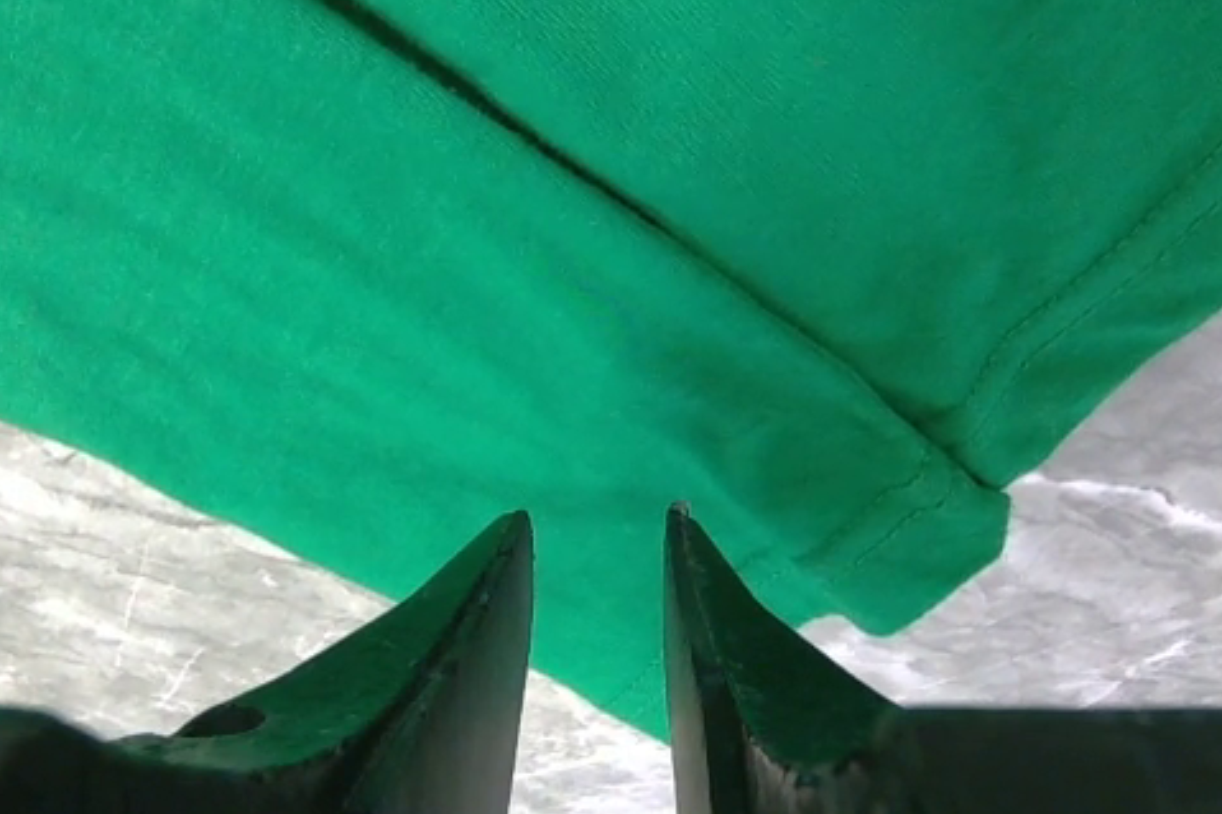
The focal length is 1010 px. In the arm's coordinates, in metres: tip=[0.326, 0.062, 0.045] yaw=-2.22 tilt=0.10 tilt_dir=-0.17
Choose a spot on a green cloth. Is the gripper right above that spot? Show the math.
Green cloth: pixel (386, 174)
Going straight down, the gripper lands at: (609, 391)
Gap right in the picture ≈ -0.031 m
Gap up in the picture ≈ 0.042 m
Picture right, in the arm's axes = (cos(yaw), sin(yaw)) = (cos(-2.22), sin(-2.22)) = (-0.605, -0.797)
Picture up, in the arm's axes = (-sin(yaw), cos(yaw)) = (0.797, -0.605)
Move = gap right * picture right + gap up * picture up = -0.031 * (-0.605, -0.797) + 0.042 * (0.797, -0.605) = (0.052, -0.001) m
Goal = tip + move = (0.326, 0.062) + (0.052, -0.001) = (0.378, 0.061) m
Distance to move = sqrt(0.052^2 + (-0.001)^2) = 0.052 m
Lined up (within 0.02 m)? 0.052 >= 0.02, so no
